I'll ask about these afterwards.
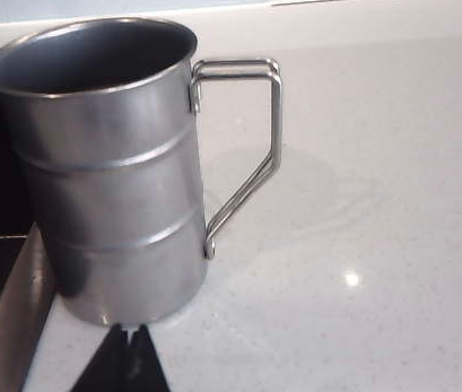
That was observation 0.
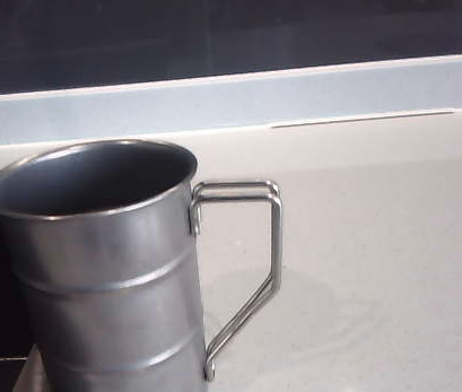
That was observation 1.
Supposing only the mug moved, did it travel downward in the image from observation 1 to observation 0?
no

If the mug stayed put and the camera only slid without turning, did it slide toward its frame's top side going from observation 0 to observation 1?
yes

